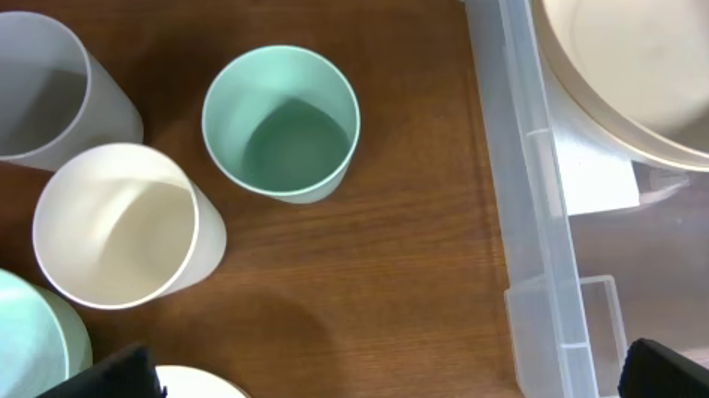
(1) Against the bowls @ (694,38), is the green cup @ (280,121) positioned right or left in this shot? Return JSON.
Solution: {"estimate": "left"}
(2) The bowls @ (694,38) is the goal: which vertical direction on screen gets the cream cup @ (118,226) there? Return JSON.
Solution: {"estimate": "up"}
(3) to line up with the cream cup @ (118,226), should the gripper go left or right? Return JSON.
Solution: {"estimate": "left"}
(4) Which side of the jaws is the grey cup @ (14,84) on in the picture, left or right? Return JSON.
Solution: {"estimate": "left"}
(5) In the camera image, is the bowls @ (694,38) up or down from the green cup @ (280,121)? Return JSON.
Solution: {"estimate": "up"}
